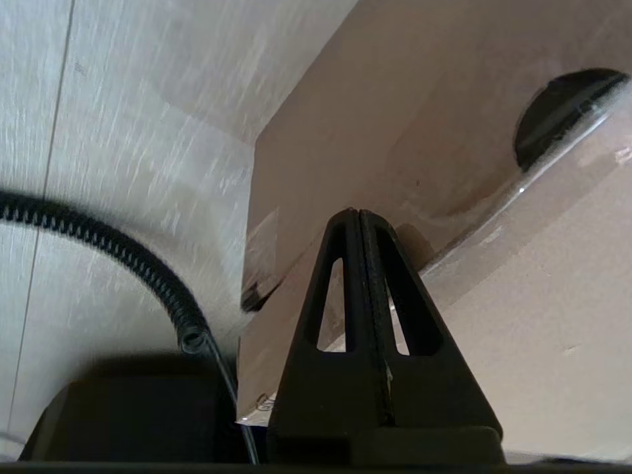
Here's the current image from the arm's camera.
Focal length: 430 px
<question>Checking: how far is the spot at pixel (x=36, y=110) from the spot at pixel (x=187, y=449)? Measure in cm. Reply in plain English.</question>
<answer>My estimate is 32.4 cm.</answer>
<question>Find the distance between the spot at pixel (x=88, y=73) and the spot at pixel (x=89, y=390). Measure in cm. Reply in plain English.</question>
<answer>It comes to 36.3 cm.</answer>
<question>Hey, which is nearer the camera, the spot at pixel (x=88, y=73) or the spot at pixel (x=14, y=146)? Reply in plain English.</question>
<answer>The nearer one is the spot at pixel (x=88, y=73).</answer>
